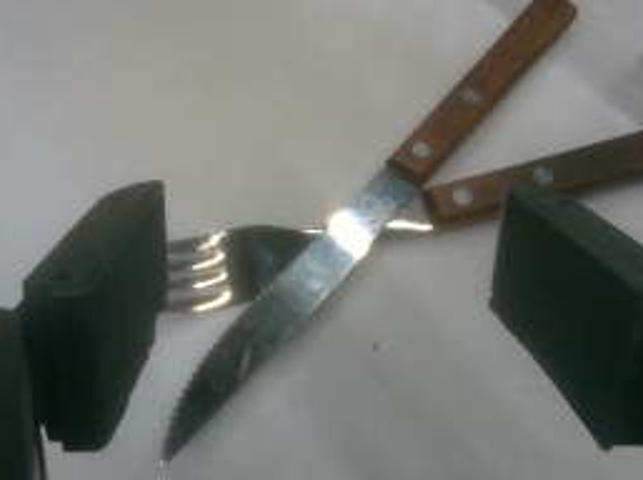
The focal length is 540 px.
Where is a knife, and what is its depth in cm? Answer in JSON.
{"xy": [283, 306], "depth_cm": 16.0}
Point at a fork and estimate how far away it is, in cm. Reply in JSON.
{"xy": [226, 263], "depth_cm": 17.3}
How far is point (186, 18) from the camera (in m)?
0.22
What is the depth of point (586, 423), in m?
0.08
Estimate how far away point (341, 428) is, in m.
0.15
